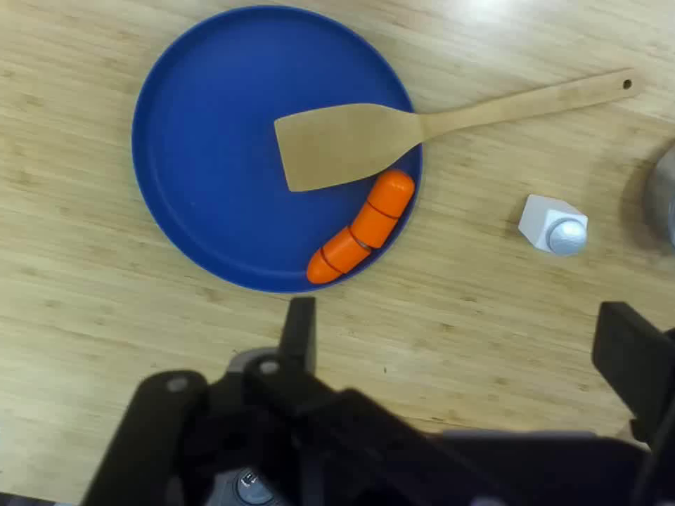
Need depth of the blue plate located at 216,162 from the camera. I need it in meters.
0.464
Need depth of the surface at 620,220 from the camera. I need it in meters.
0.471
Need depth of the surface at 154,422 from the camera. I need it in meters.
0.097
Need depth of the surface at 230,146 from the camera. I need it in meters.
0.457
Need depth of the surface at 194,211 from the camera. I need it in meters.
0.484
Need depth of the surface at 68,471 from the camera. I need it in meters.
0.629
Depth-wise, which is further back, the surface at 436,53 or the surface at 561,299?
surface at 561,299
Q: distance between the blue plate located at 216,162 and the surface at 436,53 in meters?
0.210
